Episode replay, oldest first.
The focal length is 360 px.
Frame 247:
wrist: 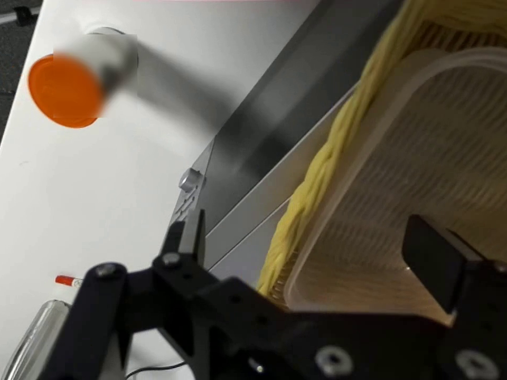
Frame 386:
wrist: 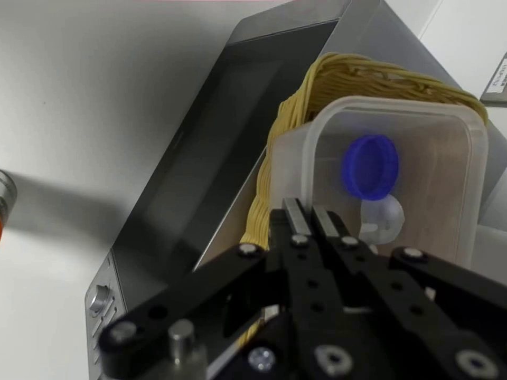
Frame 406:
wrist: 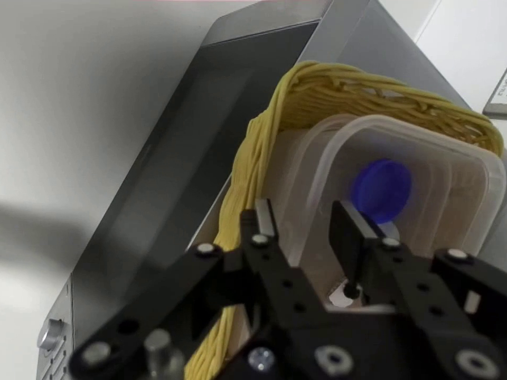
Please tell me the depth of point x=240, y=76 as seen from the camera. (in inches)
~11.6 inches.
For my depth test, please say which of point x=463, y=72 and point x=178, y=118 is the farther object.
Point x=463, y=72.
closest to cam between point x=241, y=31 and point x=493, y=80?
Point x=241, y=31.
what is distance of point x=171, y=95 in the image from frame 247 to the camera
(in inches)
~19.0 inches.
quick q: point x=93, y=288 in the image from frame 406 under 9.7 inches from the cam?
No.
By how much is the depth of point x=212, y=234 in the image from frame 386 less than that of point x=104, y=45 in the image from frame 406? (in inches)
4.1 inches.
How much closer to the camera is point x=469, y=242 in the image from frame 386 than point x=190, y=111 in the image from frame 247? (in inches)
11.2 inches.
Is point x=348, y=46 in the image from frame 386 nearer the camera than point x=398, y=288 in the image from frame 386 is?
No.
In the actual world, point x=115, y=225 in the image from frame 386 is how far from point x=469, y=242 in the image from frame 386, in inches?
~16.8 inches.
